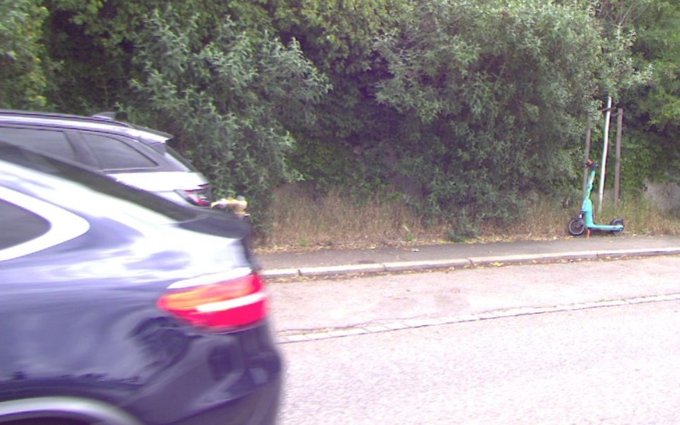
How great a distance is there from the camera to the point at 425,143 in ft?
33.4

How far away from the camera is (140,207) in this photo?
6.97 feet

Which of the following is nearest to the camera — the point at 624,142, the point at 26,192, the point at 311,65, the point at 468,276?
the point at 26,192

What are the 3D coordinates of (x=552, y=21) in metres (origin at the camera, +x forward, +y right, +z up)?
(9.07, 2.88, 2.50)

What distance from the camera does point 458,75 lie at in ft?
31.4

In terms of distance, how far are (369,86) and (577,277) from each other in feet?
14.3

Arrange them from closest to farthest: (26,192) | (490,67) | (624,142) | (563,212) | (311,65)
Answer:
(26,192) → (311,65) → (490,67) → (563,212) → (624,142)

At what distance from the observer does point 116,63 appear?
27.6 ft

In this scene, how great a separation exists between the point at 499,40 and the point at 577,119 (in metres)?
4.34

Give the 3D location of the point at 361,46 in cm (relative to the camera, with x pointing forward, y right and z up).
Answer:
(964, 32, 228)

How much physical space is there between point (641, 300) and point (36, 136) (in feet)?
20.8

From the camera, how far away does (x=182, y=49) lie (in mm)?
7911

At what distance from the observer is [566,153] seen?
11.8 metres

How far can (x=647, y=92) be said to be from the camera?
12609mm

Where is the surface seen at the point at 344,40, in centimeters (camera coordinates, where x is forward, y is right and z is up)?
(1036, 7, 254)

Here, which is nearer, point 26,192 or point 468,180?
point 26,192

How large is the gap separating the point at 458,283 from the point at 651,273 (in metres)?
2.64

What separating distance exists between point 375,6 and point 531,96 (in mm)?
2657

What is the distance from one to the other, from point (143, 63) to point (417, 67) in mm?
3675

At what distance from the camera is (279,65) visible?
8103 mm

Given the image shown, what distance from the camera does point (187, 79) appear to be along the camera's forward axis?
8.13 m
